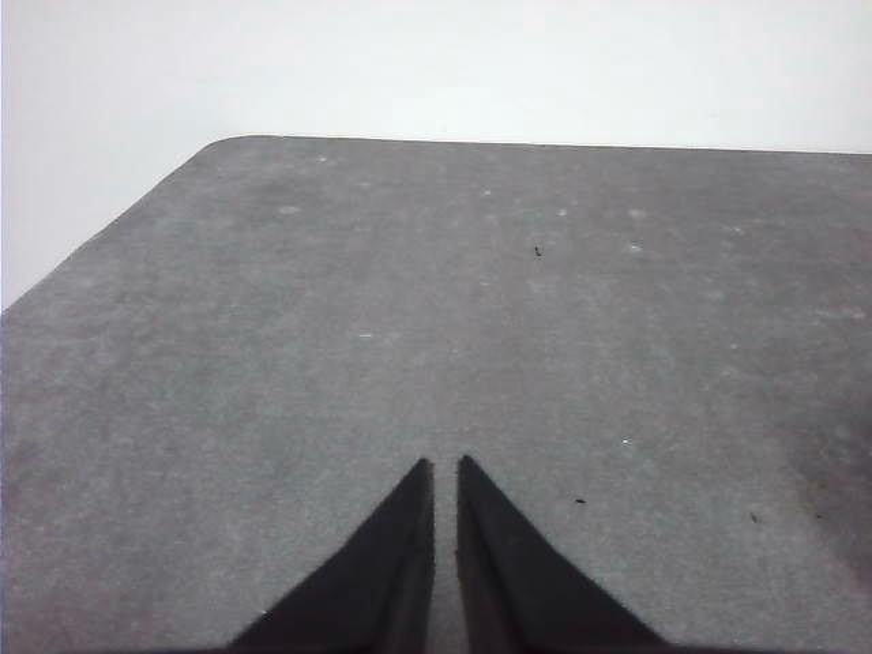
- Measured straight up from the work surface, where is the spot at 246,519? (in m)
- 0.000 m
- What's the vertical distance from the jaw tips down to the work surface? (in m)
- 0.117 m
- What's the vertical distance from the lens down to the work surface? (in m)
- 0.208 m
